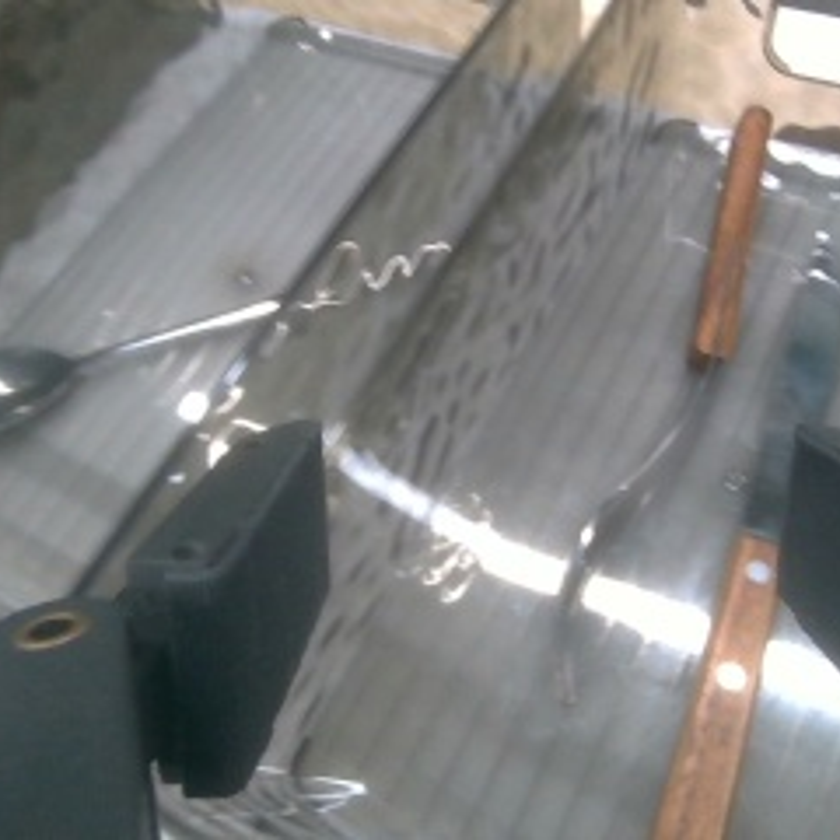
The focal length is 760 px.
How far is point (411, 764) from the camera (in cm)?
19.4
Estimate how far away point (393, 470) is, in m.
0.184
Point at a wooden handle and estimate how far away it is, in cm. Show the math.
Location: (740, 614)
Edges: (697, 685), (755, 699)
Size in pixels = sqrt((755 - 697)**2 + (699 - 685)**2) = 60 px
Real size ~ 1.4 cm
Depth = focal length * real size / size in pixels = 760 * 1.4 / 60 = 17.7 cm
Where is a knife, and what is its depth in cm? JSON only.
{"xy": [712, 806], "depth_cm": 17.6}
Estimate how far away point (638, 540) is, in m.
0.214
